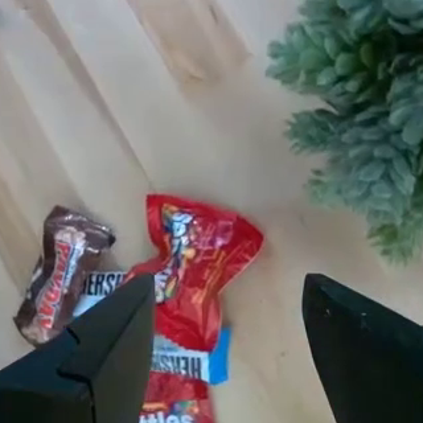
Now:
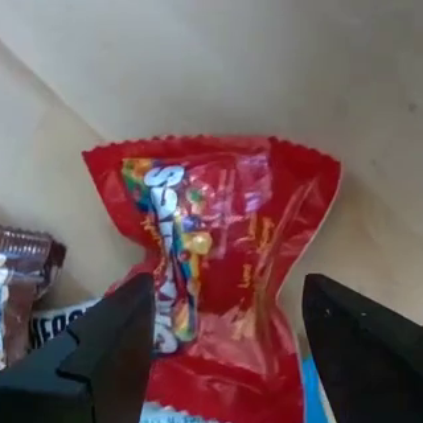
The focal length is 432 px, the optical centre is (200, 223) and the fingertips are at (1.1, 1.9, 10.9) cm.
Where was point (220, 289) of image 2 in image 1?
[192, 277]
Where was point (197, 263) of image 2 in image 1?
[185, 262]
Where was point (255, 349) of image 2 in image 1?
[199, 310]
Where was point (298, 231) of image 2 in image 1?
[237, 262]
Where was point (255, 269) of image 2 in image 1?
[212, 272]
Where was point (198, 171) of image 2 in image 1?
[198, 220]
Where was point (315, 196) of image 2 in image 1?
[249, 248]
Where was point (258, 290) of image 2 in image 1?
[210, 283]
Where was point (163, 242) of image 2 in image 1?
[171, 248]
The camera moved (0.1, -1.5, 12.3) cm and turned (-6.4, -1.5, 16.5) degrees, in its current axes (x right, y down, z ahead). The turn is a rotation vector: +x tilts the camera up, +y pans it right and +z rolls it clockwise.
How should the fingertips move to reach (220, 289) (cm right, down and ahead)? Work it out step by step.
Match in image 1: (192, 277)
Lens distortion: small
Without the rotation = (192, 277) rotated by (6.4, 1.5, -16.5) degrees = (212, 228)
Parallax in y = 228 - 289 = -61 px
Pixels from centre = 228 - 223 = 5 px
Depth = (focal length * move down - pixels from centre * move ahead) / parallax = (432 * (-1.5) - 5 * 12.3) / (-61) = (-648 - 61.5) / (-61) = -709.5 / (-61) = 11.6 cm
Right of the camera = (x - centre x) * depth / focal length = (220 - 200) * 11.6 / 432 = 0.5 cm
Down from the camera = (y - centre y) * depth / focal length = (289 - 223) * 11.6 / 432 = 1.8 cm
From the fingertips = (right, down, depth) - fingertips = (0.5, 1.8, 11.6) - (1.1, 1.9, 10.9) = (-0.6, -0.1, 0.7) cm
Is that point where the fingertips would close? maybe
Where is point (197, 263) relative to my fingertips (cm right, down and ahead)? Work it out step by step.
Match in image 1: (185, 262)
Lens distortion: small
Without the rotation = (185, 262) rotated by (6.4, 1.5, -16.5) degrees = (201, 215)
Parallax in y = 215 - 263 = -48 px
Pixels from centre = 215 - 223 = -8 px
Depth = (focal length * move down - pixels from centre * move ahead) / parallax = (432 * (-1.5) - (-8) * 12.3) / (-48) = (-648 - (-98.4)) / (-48) = -549.6 / (-48) = 11.5 cm
Right of the camera = (x - centre x) * depth / focal length = (197 - 200) * 11.5 / 432 = -0.1 cm
Down from the camera = (y - centre y) * depth / focal length = (263 - 223) * 11.5 / 432 = 1.1 cm
From the fingertips = (right, down, depth) - fingertips = (-0.1, 1.1, 11.5) - (1.1, 1.9, 10.9) = (-1.2, -0.8, 0.6) cm
Is that point where the fingertips would close? maybe
